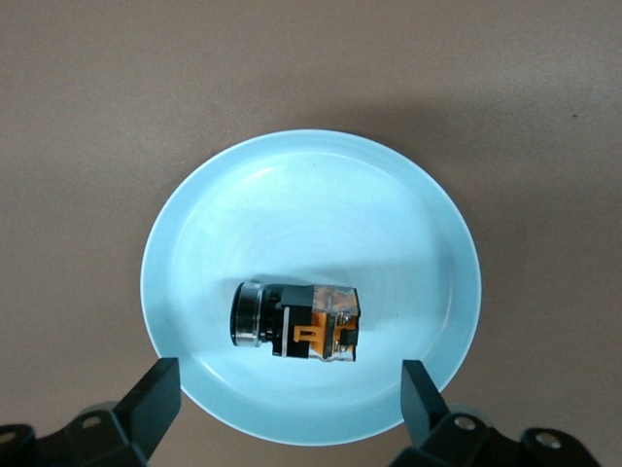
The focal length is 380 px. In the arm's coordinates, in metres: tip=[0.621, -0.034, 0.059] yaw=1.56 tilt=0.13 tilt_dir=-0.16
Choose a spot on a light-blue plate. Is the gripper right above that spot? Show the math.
Light-blue plate: pixel (311, 215)
Going straight down, the gripper lands at: (295, 346)
Gap right in the image ≈ 0.009 m
Gap up in the image ≈ 0.062 m
Image right, in the arm's axes = (cos(yaw), sin(yaw)) = (cos(1.56), sin(1.56)) = (0.011, 1.000)
Image up, in the arm's axes = (-sin(yaw), cos(yaw)) = (-1.000, 0.011)
Move = gap right * image right + gap up * image up = 0.009 * (0.011, 1.000) + 0.062 * (-1.000, 0.011) = (-0.062, 0.010) m
New position = tip + move = (0.621, -0.034) + (-0.062, 0.010) = (0.559, -0.024) m
Distance to move = sqrt((-0.062)^2 + 0.010^2) = 0.063 m
Lined up (within 0.02 m)? 0.063 >= 0.02, so no
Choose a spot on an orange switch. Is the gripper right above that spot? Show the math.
Orange switch: pixel (296, 323)
Going straight down, the gripper lands at: (295, 346)
Gap right in the image ≈ 0.002 m
Gap up in the image ≈ 0.013 m
Image right, in the arm's axes = (cos(yaw), sin(yaw)) = (cos(1.56), sin(1.56)) = (0.011, 1.000)
Image up, in the arm's axes = (-sin(yaw), cos(yaw)) = (-1.000, 0.011)
Move = gap right * image right + gap up * image up = 0.002 * (0.011, 1.000) + 0.013 * (-1.000, 0.011) = (-0.013, 0.002) m
New position = tip + move = (0.621, -0.034) + (-0.013, 0.002) = (0.608, -0.032) m
Distance to move = sqrt((-0.013)^2 + 0.002^2) = 0.013 m
Lined up (within 0.02 m)? 0.013 < 0.02, so yes
